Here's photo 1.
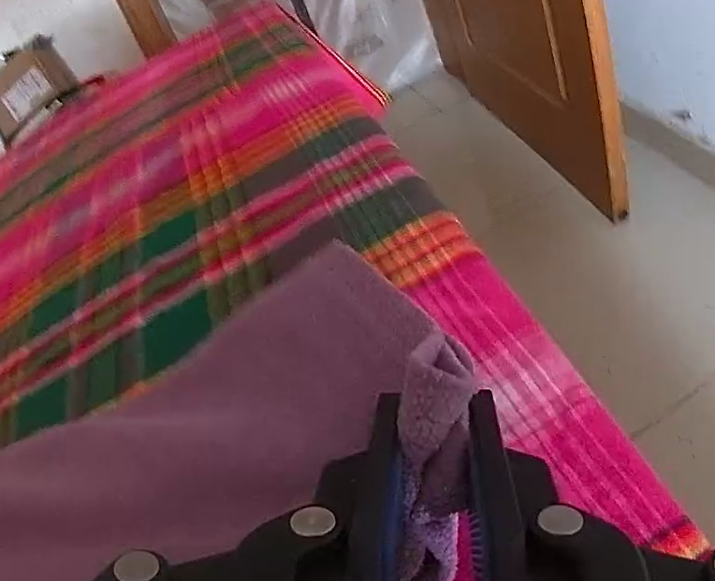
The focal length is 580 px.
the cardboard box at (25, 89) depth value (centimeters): 117.3
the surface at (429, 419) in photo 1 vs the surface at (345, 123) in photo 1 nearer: surface at (429, 419) in photo 1
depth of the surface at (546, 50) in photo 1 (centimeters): 102.3
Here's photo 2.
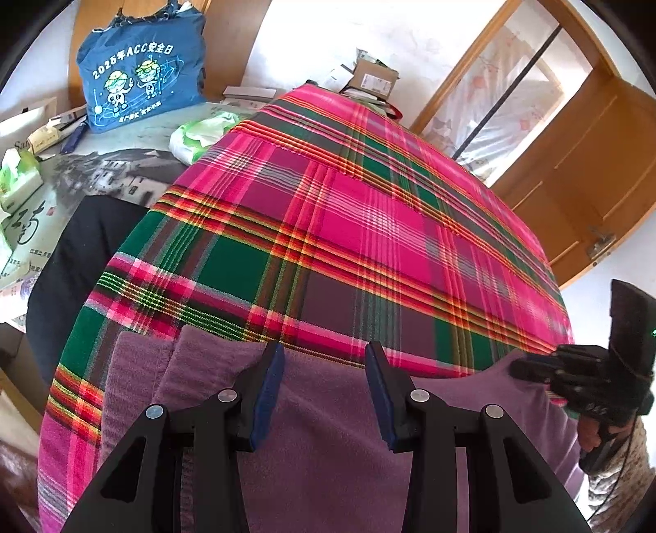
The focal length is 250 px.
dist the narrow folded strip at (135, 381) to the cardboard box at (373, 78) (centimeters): 123.9
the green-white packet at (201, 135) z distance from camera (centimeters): 30.1
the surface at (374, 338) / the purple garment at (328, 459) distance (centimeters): 8.1
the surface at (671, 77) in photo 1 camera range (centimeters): 102.8
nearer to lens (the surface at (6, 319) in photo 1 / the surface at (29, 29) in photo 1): surface at (6, 319) in photo 1
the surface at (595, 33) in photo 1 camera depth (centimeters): 83.0
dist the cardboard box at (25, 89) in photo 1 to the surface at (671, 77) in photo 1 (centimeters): 149.4
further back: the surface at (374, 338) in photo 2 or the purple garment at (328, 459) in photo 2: surface at (374, 338) in photo 2
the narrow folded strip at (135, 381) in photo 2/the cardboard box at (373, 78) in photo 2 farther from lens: cardboard box
